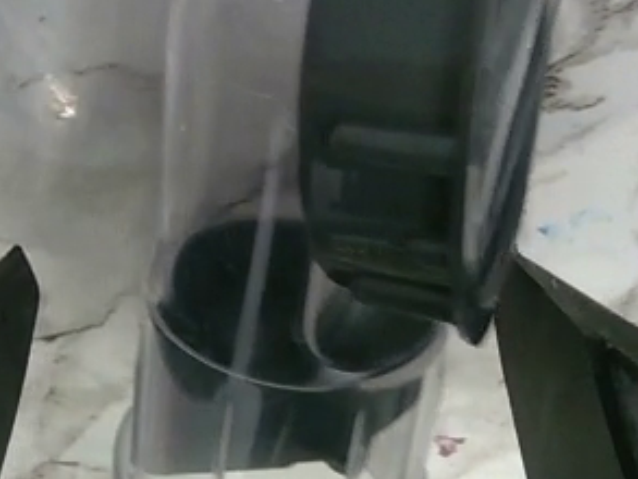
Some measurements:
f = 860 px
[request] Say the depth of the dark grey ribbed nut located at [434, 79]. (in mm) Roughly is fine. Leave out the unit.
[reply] 90
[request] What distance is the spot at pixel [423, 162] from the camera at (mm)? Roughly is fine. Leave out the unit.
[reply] 92
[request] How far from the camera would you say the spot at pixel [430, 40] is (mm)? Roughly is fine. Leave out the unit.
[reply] 89
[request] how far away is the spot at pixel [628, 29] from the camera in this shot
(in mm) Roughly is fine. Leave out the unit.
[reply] 151
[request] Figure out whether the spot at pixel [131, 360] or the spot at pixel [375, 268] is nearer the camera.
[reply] spot at pixel [375, 268]
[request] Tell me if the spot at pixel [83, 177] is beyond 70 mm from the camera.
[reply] yes
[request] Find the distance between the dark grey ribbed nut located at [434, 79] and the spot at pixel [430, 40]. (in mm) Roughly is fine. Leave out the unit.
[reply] 4
